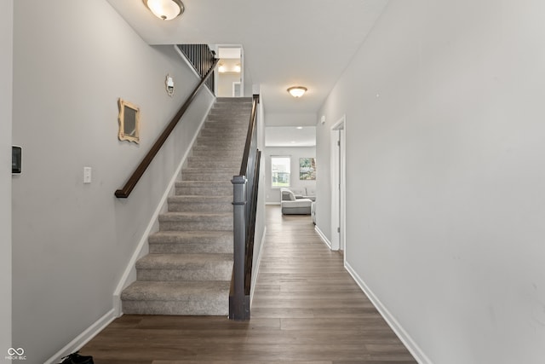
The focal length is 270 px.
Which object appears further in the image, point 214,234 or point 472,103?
point 214,234

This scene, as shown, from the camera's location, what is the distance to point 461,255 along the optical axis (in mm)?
1333

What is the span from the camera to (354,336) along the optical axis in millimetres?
1979

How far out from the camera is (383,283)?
2.28 metres

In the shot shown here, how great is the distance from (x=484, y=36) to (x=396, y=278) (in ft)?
5.30

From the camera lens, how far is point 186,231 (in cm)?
302

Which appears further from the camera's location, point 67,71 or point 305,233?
point 305,233

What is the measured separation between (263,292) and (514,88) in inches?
97.5

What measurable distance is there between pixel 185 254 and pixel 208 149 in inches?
86.6

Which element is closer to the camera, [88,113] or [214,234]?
[88,113]

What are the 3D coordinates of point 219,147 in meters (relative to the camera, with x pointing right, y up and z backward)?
(-0.91, 0.58, -4.61)

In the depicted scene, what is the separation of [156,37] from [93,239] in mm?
2003

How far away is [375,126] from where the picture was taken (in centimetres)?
247

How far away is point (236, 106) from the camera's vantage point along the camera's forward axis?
599 centimetres

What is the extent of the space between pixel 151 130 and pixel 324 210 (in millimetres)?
3406

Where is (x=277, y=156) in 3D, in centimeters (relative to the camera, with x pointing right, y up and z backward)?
(21, 114, -1195)

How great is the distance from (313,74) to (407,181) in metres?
2.40

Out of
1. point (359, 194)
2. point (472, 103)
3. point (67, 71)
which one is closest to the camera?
point (472, 103)

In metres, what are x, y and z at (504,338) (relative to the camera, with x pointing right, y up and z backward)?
(0.96, -0.64, -1.11)

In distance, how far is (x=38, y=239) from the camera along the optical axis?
61.2 inches

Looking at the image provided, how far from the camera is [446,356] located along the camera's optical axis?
1446 millimetres

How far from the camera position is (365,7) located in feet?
7.22

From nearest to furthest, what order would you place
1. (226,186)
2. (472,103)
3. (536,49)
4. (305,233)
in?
(536,49) → (472,103) → (226,186) → (305,233)
